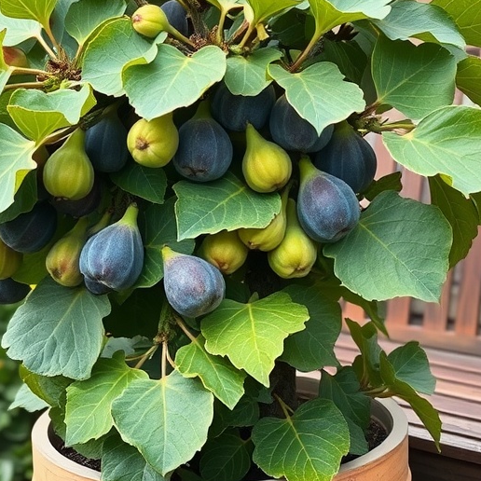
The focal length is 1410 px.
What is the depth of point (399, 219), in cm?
130.2
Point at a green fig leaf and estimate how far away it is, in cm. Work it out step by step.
Location: (395, 250)
Edges: (334, 265), (450, 237)
Size in pixels = √((450 − 334)² + (265 − 237)²) = 119 px
Actual size ≈ 10.9 cm
Depth = focal length × actual size / size in pixels = 1410 × 10.9 / 119 = 129.2 cm
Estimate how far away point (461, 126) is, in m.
1.250
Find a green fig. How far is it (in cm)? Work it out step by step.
Location: (293, 249)
Edges: (292, 278), (294, 199)
Size in pixels = √((294 − 292)² + (278 − 199)²) = 79 px
Actual size ≈ 7.1 cm
Depth = focal length × actual size / size in pixels = 1410 × 7.1 / 79 = 126.7 cm
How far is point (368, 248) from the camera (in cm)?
129.8
